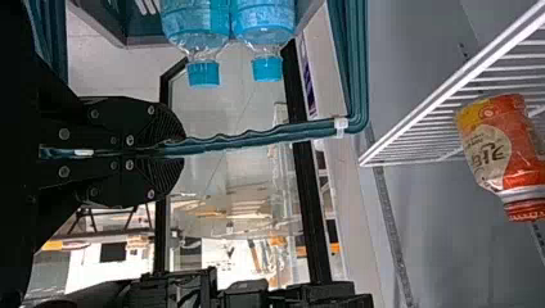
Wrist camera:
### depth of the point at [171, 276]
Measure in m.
0.327 m

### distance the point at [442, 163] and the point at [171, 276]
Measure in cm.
52.3 cm

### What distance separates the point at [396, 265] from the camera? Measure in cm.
48.2 cm

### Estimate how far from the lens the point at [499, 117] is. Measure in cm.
28.0 cm

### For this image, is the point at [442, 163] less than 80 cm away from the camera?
yep

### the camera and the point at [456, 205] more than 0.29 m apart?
yep

